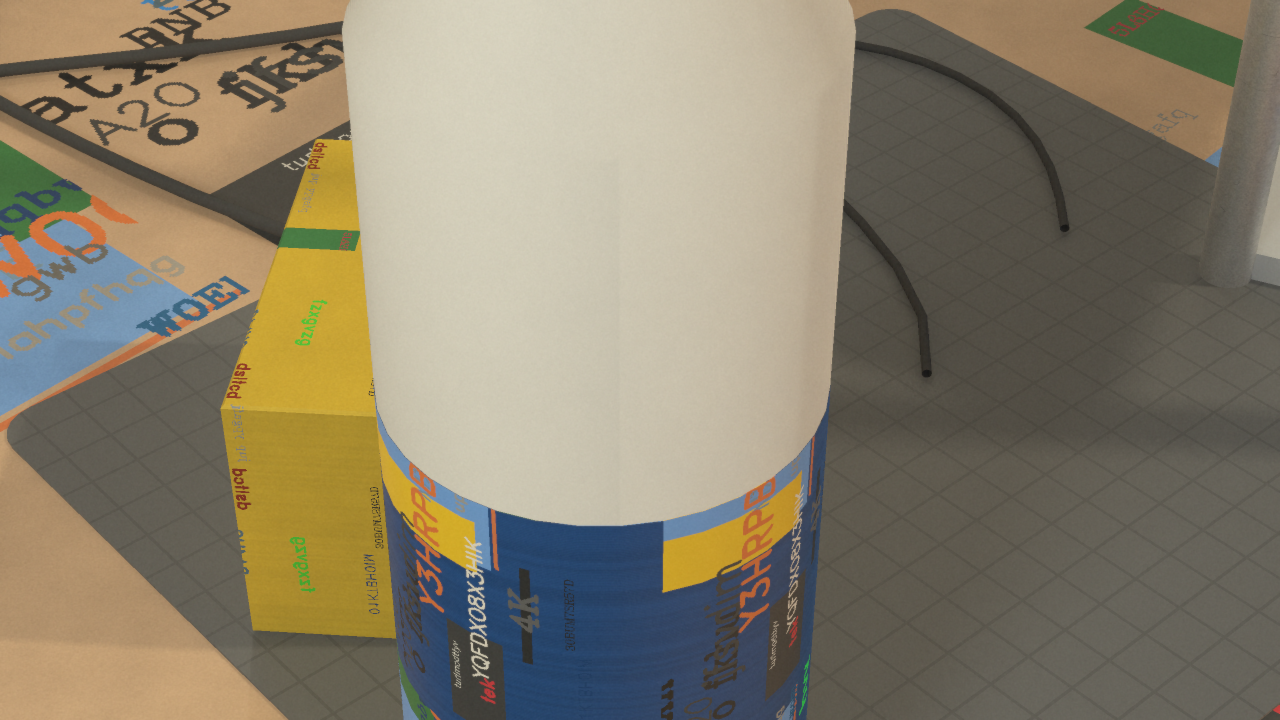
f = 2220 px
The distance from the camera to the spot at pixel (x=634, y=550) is 400 mm.
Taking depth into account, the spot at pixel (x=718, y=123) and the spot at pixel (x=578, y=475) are 72 mm apart.
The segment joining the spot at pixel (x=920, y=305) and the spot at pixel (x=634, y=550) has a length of 319 mm.
